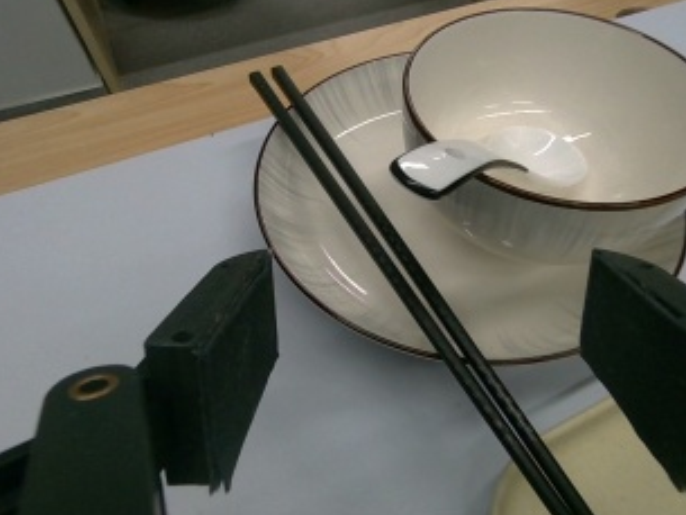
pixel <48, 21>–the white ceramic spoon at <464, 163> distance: 1222 mm
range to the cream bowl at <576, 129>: 208 mm
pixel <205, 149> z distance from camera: 267 mm
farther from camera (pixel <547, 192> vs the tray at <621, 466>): pixel <547, 192>
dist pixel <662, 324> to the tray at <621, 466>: 114 mm
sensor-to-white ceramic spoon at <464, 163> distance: 132 mm
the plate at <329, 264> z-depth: 206 mm
